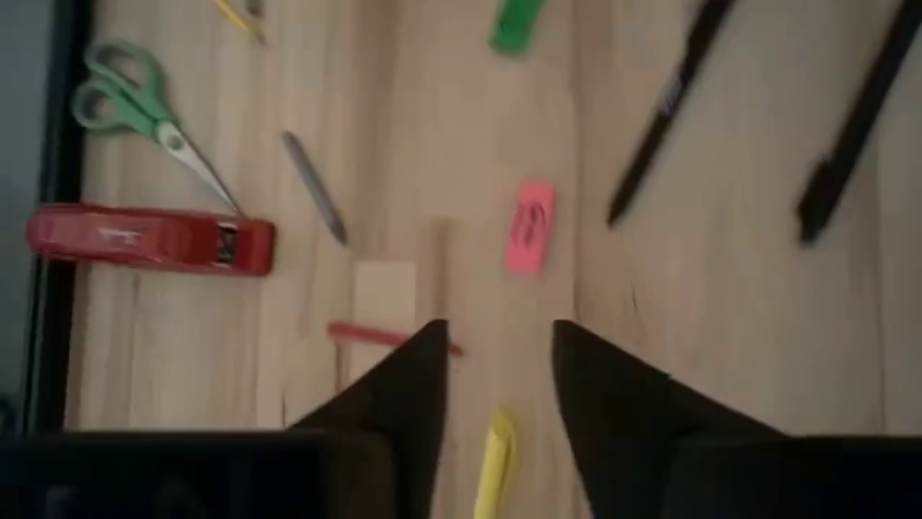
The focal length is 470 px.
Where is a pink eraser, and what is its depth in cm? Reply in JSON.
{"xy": [529, 235], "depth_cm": 26.2}
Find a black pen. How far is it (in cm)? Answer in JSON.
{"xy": [636, 175], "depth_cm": 25.0}
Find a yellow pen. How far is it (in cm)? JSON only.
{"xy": [500, 437], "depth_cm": 25.7}
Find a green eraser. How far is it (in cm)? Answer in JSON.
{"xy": [510, 41], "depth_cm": 27.0}
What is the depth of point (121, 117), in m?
0.350
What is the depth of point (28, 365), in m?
0.345
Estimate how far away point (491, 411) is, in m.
0.265
